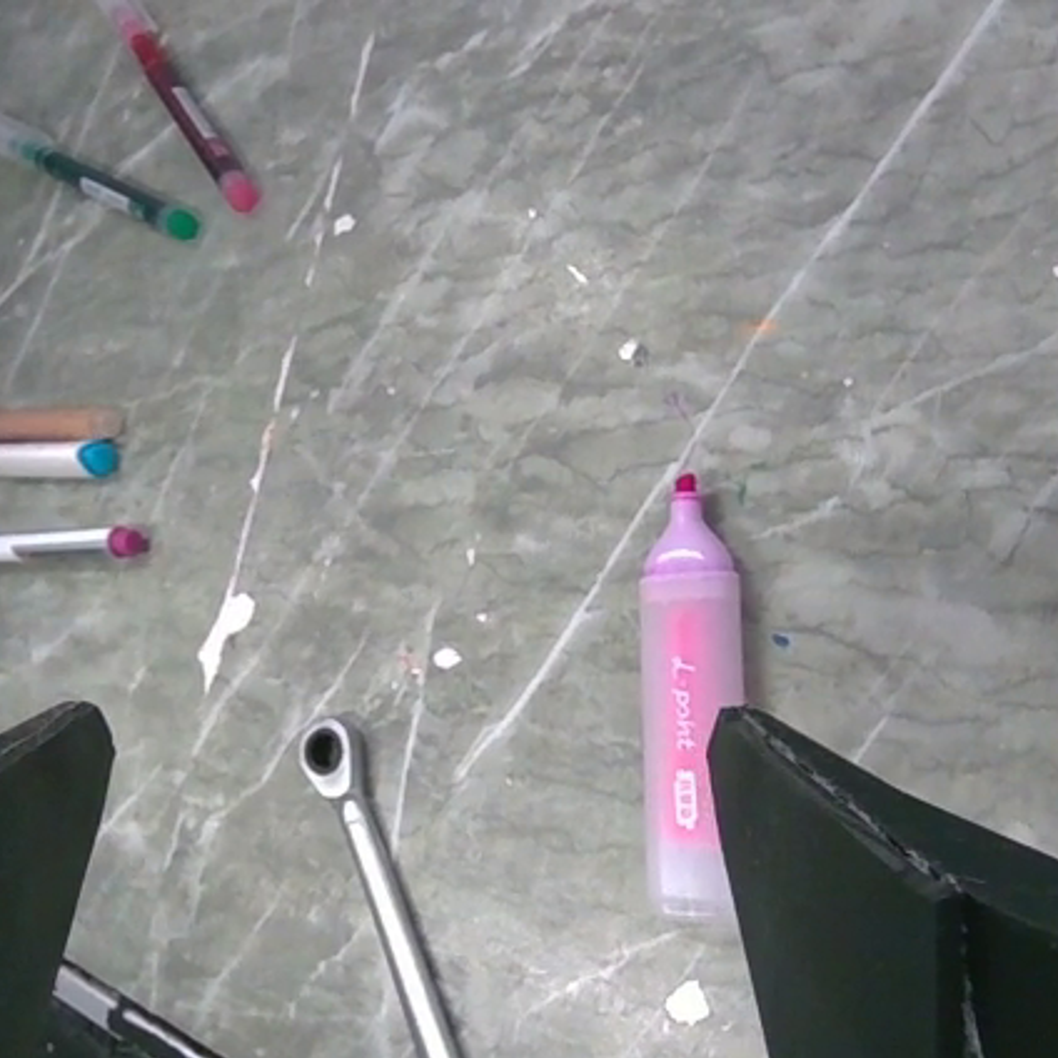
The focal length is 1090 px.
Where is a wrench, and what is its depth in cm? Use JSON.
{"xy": [333, 742], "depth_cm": 31.3}
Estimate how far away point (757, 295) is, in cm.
26.4
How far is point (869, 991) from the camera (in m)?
0.093
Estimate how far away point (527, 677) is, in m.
0.284
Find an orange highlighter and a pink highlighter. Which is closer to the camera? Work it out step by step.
Orange highlighter: at (53, 422), depth ≈ 38.7 cm
Pink highlighter: at (692, 580), depth ≈ 24.9 cm
Comparison: 24.9 < 38.7
Closer to the camera: pink highlighter
